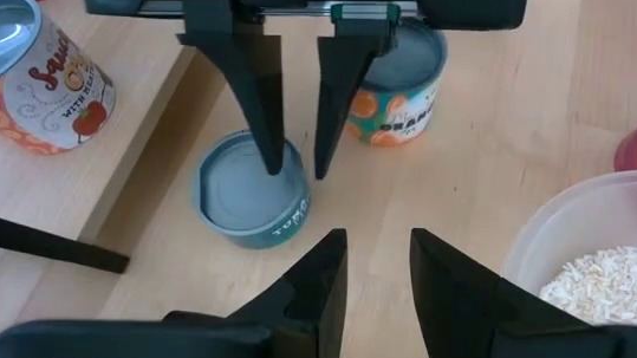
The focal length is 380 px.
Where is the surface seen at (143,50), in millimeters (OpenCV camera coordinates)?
(-111, -82, 249)

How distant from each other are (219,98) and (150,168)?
0.07m

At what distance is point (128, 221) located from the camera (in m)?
0.25

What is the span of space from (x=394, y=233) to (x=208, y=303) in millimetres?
115

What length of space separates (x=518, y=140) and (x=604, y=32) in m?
0.12

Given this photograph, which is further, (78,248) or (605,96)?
(605,96)

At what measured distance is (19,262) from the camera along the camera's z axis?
24.8cm

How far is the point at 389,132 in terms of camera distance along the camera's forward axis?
0.23 meters

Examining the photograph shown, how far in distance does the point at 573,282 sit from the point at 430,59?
0.465 ft

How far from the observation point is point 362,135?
245 mm

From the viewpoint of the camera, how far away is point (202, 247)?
0.24m

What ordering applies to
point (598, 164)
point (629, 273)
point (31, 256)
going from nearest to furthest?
point (629, 273) → point (598, 164) → point (31, 256)

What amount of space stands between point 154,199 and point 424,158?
0.18 meters

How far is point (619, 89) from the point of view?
248 mm

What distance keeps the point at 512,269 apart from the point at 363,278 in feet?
0.26

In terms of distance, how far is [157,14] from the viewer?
6.83 inches

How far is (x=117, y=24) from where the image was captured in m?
0.26

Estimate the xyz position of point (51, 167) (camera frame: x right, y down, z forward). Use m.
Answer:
(-0.148, -0.007, 0.220)

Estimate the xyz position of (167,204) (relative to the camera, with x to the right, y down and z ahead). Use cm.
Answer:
(-9.7, 1.7, 25.2)

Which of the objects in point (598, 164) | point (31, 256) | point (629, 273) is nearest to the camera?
point (629, 273)

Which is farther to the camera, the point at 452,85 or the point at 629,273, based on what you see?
the point at 452,85

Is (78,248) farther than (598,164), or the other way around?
(598,164)

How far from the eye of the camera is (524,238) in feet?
0.59
